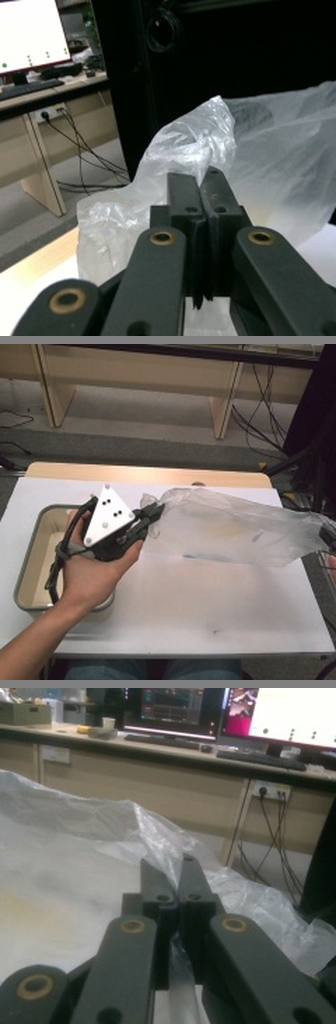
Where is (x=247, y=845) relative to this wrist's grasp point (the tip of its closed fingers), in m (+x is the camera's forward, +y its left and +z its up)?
(1.683, -0.449, 0.067)

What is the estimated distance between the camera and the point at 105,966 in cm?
6.0

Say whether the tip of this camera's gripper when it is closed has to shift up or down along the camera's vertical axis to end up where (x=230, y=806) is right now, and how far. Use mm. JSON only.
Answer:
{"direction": "up", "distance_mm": 282}

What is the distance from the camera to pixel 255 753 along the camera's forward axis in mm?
1829

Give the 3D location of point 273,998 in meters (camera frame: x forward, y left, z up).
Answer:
(0.055, -0.018, -0.025)

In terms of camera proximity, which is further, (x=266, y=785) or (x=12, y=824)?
(x=266, y=785)

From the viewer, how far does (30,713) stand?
1718 millimetres

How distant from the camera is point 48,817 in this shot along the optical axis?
0.198 metres

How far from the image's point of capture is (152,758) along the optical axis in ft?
5.207

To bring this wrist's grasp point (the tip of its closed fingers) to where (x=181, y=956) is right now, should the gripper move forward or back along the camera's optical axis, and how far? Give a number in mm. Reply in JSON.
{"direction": "back", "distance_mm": 22}

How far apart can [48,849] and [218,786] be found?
157.9cm

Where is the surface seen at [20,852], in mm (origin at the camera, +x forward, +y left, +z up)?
(192, 98, 2)

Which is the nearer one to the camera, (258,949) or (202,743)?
(258,949)

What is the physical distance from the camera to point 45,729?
169.7cm

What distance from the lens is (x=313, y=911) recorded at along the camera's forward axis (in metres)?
1.467

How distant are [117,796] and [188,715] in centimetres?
67.8

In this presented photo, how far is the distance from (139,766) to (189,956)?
5.593ft

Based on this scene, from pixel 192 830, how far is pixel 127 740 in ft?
2.101

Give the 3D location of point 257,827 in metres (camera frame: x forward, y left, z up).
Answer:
(1.730, -0.483, 0.158)

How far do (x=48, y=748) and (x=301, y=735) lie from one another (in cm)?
139.7

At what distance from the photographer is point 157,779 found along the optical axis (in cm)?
172.1

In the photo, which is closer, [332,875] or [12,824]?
[12,824]

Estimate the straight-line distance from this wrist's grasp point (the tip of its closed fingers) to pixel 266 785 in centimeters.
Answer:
163.0

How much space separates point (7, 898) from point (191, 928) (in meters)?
0.149

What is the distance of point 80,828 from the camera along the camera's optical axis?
0.642 feet

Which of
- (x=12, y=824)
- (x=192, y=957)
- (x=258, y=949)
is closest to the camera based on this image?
(x=258, y=949)

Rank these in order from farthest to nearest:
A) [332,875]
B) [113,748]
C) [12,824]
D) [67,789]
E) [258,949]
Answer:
[67,789] > [113,748] > [332,875] > [12,824] > [258,949]
